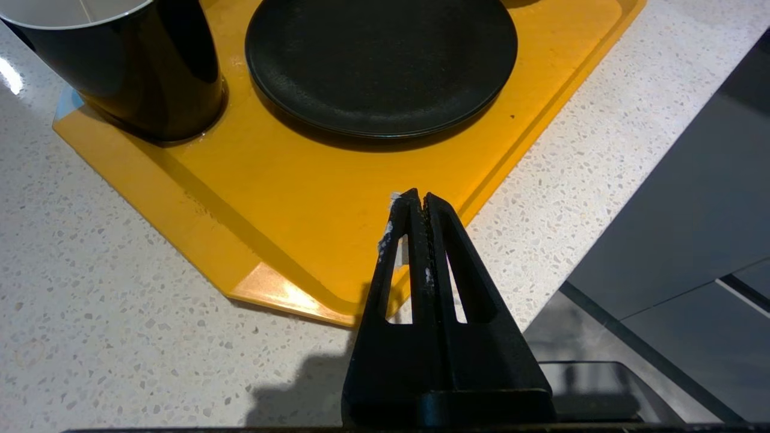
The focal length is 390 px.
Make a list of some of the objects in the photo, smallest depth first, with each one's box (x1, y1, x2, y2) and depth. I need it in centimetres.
- black mug: [0, 0, 224, 141], 21.3 cm
- yellow tray: [54, 0, 644, 325], 25.1 cm
- black plate: [245, 0, 517, 138], 29.4 cm

